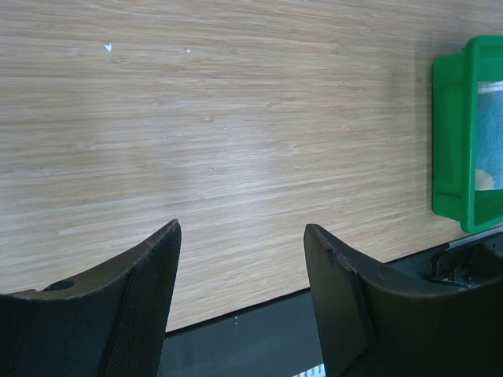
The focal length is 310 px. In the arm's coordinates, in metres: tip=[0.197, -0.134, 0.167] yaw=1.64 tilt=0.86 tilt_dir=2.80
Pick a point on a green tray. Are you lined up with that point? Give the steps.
Green tray: at (458, 72)
Going straight down, the gripper lands at: (176, 193)
Error right in the image ≈ 0.337 m
Error up in the image ≈ 0.137 m
Image right, in the arm's axes = (cos(yaw), sin(yaw)) = (cos(1.64), sin(1.64)) = (-0.069, 0.998)
Image up, in the arm's axes = (-sin(yaw), cos(yaw)) = (-0.998, -0.069)
Move = error right × image right + error up × image up = 0.337 × (-0.069, 0.998) + 0.137 × (-0.998, -0.069) = (-0.160, 0.327) m
Goal = tip + move = (0.197, -0.134) + (-0.160, 0.327) = (0.037, 0.193) m
Distance to move = √((-0.160)² + 0.327²) = 0.364 m
Lined up (within 0.02 m)? 0.364 ≥ 0.02, so no
